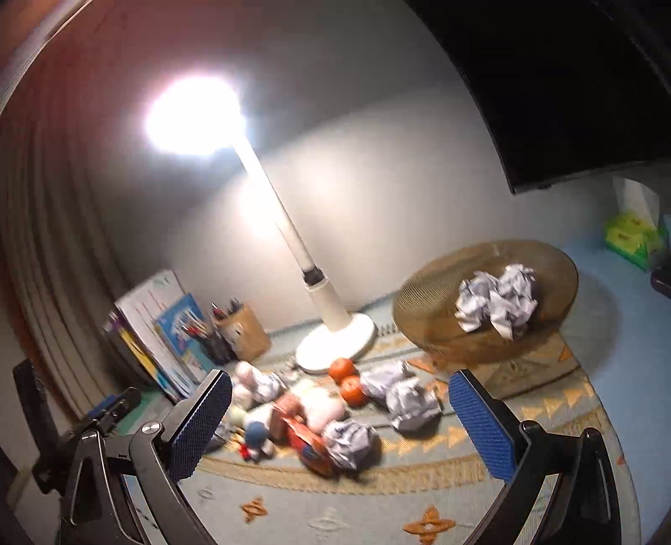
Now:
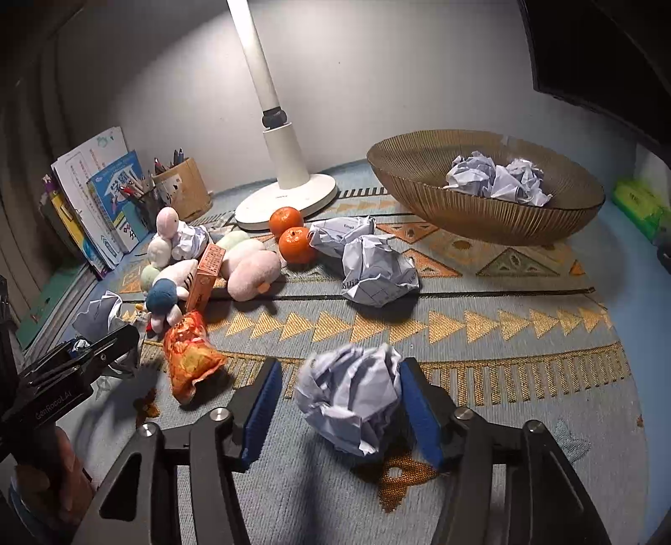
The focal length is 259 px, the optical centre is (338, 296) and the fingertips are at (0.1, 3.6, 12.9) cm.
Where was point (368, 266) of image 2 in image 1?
[404, 407]
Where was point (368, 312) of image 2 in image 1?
[408, 434]
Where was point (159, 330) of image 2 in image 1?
[256, 456]
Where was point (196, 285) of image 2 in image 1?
[277, 420]
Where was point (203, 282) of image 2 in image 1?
[284, 419]
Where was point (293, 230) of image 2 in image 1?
[349, 380]
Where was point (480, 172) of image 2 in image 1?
[481, 298]
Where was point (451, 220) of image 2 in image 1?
[462, 352]
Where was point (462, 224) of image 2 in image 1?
[471, 353]
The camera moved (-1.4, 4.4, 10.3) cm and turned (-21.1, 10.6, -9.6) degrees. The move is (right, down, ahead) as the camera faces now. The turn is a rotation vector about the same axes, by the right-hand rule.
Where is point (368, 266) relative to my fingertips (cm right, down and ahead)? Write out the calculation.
Match in image 1: (404, 407)
Lens distortion: too large to triangulate
Depth ≈ 18.1 cm
Right of the camera = (x - centre x) × depth / focal length = (368 - 338) × 18.1 / 259 = 2.1 cm
Down from the camera = (y - centre y) × depth / focal length = (266 - 296) × 18.1 / 259 = -2.1 cm
Offset = (right, down, depth) - fingertips = (2.1, -2.1, 18.1) - (0.1, 3.6, 12.9) = (2.0, -5.7, 5.2) cm
Between the fingers? no
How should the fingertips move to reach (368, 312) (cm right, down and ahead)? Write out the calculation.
Match in image 1: (408, 434)
Lens distortion: too large to triangulate
Depth ≈ 18.9 cm
Right of the camera = (x - centre x) × depth / focal length = (368 - 338) × 18.9 / 259 = 2.2 cm
Down from the camera = (y - centre y) × depth / focal length = (312 - 296) × 18.9 / 259 = 1.2 cm
Offset = (right, down, depth) - fingertips = (2.2, 1.2, 18.9) - (0.1, 3.6, 12.9) = (2.1, -2.4, 6.0) cm
Between the fingers? no
